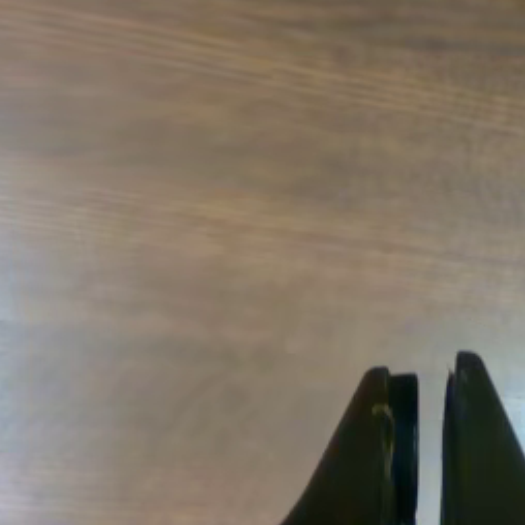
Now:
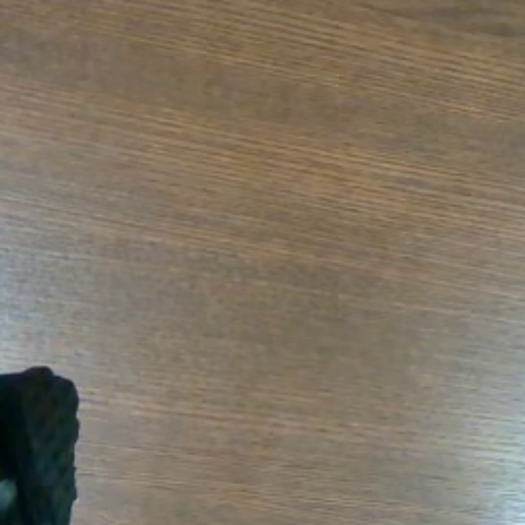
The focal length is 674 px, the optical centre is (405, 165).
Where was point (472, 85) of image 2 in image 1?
[391, 116]
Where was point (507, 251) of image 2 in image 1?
[439, 314]
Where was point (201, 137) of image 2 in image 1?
[45, 190]
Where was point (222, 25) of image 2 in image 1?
[61, 47]
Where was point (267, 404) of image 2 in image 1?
[153, 500]
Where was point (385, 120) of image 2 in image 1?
[281, 162]
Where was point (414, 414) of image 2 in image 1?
hidden
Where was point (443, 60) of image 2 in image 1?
[353, 85]
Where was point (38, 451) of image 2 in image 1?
on the gripper
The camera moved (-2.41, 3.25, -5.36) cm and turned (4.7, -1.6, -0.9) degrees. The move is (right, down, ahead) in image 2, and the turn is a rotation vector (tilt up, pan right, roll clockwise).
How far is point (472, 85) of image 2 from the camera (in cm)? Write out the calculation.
Match in image 1: (391, 116)
Lens distortion: small
With the camera's turn undone = (391, 116) rotated by (-4.7, 1.6, 0.9) degrees = (410, 171)
Shift in y = 171 − 85 = 86 px
Pixels from centre = 171 − 165 = 6 px
Depth = (focal length × move down − pixels from centre × move ahead) / shift = (674 × 3.25 − 6 × (-5.36)) / 86 = (2190.5 − (-32.16)) / 86 = 2222.66 / 86 = 25.8 cm
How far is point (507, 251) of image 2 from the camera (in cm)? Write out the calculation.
Match in image 1: (439, 314)
Lens distortion: small
With the camera's turn undone = (439, 314) rotated by (-4.7, 1.6, 0.9) degrees = (456, 374)
Shift in y = 374 − 251 = 123 px
Pixels from centre = 374 − 165 = 209 px
Depth = (focal length × move down − pixels from centre × move ahead) / shift = (674 × 3.25 − 209 × (-5.36)) / 123 = (2190.5 − (-1120.24)) / 123 = 3310.74 / 123 = 26.9 cm
